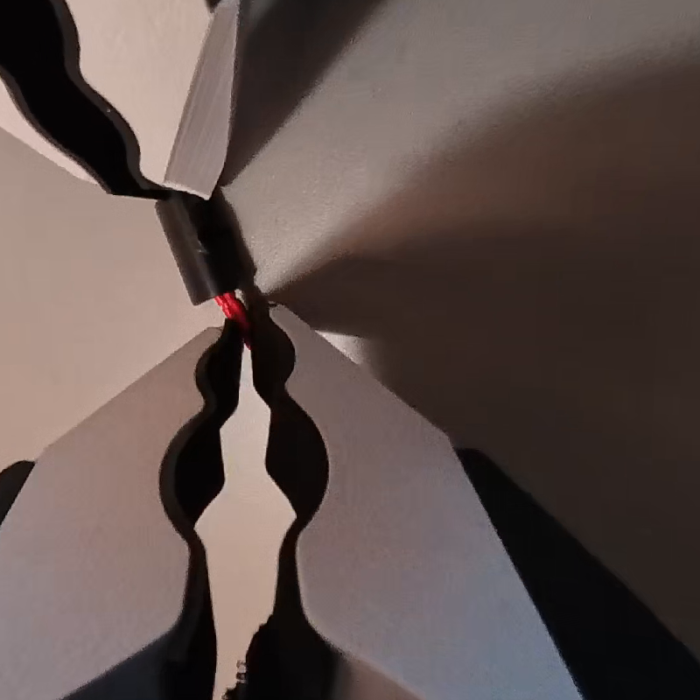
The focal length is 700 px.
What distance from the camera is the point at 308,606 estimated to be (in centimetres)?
7.2

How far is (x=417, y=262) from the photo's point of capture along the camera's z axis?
5.34 inches

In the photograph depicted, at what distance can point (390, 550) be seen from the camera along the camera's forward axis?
0.080 metres

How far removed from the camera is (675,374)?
125mm

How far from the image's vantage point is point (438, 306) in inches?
5.39

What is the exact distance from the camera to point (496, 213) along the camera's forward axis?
128 mm

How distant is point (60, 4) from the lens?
8.3 centimetres

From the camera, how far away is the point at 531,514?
88 millimetres
